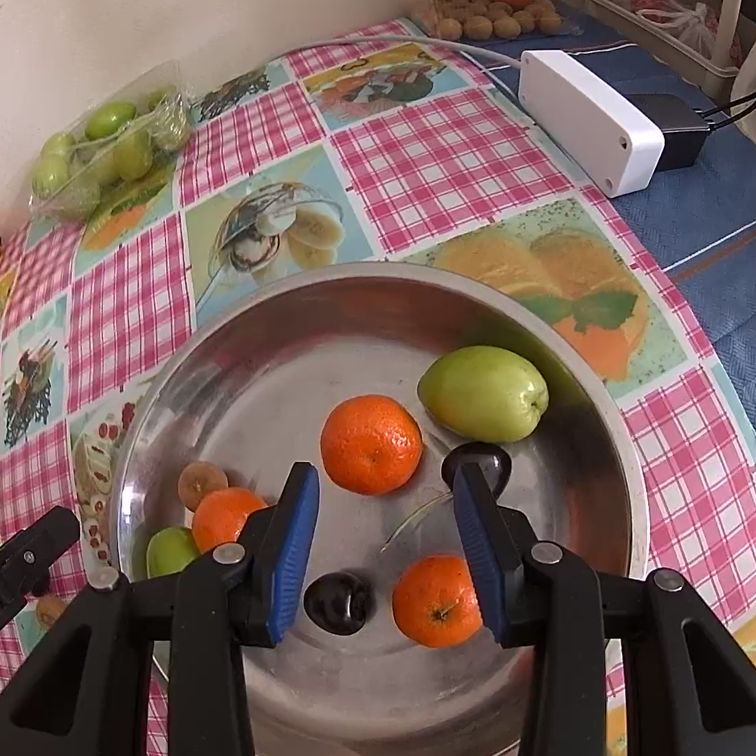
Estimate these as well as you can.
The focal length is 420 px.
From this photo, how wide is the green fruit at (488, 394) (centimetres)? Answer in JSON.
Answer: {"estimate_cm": 4.6}
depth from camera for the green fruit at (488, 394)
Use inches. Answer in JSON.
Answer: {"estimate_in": 5.8}
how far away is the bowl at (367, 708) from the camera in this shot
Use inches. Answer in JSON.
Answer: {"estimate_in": 5.6}
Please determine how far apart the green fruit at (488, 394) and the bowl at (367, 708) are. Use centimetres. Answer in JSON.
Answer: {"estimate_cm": 14.8}
